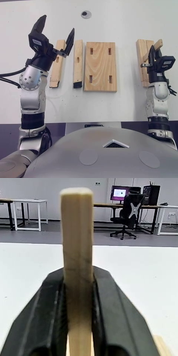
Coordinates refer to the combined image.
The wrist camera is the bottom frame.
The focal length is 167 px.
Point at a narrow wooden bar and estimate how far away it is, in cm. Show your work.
Location: (78, 245)
Opposite edges: (63, 280), (92, 279)
Size in pixels = √((92 - 63)² + (280 - 279)²) = 29 px
Real size ≈ 1.3 cm
Distance = focal length × real size / size in pixels = 167 × 1.3 / 29 = 7.5 cm
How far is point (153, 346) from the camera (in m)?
0.05
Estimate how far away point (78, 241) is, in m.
0.07
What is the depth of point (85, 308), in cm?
7.6
